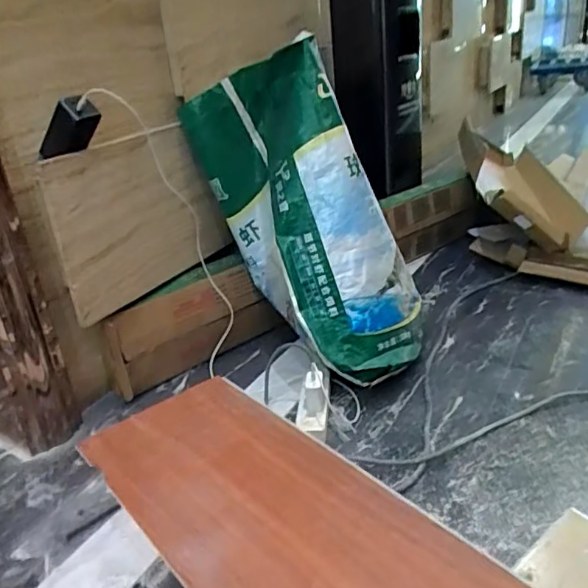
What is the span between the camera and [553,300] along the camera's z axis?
4.335ft

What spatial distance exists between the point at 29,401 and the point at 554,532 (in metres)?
1.048

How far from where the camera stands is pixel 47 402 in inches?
47.42

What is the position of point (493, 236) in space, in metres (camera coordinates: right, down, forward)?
(0.523, -0.152, 1.512)

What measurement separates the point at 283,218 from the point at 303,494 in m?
0.647

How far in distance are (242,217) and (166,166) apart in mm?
186

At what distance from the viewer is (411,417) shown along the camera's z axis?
1019 mm

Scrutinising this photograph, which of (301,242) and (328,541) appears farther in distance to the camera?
(301,242)

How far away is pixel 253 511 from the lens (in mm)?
504

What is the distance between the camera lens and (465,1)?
232.0cm

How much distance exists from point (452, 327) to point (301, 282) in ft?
1.276

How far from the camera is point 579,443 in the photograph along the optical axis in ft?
3.007

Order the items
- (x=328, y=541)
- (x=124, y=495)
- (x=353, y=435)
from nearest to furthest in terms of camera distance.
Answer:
(x=328, y=541) < (x=124, y=495) < (x=353, y=435)

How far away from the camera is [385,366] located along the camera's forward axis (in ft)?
3.502

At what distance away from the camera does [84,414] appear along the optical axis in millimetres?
1121

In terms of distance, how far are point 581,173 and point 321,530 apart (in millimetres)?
1873

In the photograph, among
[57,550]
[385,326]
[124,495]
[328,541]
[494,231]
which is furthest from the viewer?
[494,231]

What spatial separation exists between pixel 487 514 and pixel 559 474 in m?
0.142

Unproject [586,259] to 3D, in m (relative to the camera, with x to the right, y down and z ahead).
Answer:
(0.679, -0.080, 1.338)

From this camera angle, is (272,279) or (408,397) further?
(272,279)

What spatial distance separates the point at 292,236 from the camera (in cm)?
108.7

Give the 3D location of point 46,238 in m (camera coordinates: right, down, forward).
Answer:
(-0.424, -0.095, 0.987)

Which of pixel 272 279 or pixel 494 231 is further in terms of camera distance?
pixel 494 231
